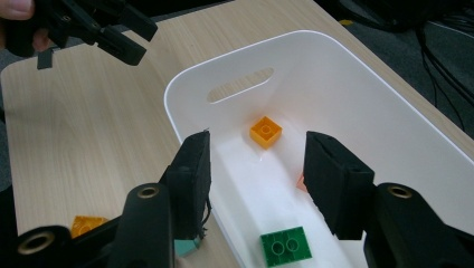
[request] Which way across the photo must the bin at pixel x=347, y=73 be dragged so that it reaches the orange brick at pixel x=265, y=131? Pick right or left.
1) right 2) left
[reply] 2
[request] How far should the orange brick at pixel x=265, y=131 move left/right, up/down and forward/back, in the camera's frame, to reach where the green brick at pixel x=285, y=243 is?
1) right: 1.2 centimetres, up: 12.1 centimetres and back: 7.8 centimetres 2) right: 1.2 centimetres, down: 12.1 centimetres and back: 7.8 centimetres
[reply] 2
[request] For grasp planning: is the width of the orange brick at pixel x=265, y=131 more than 2 centimetres?
1) Yes 2) No
[reply] 1
[request] quick one: in the image, would the orange brick at pixel x=265, y=131 go down or up to get to the bin at pixel x=347, y=73?
1) down 2) up
[reply] 2
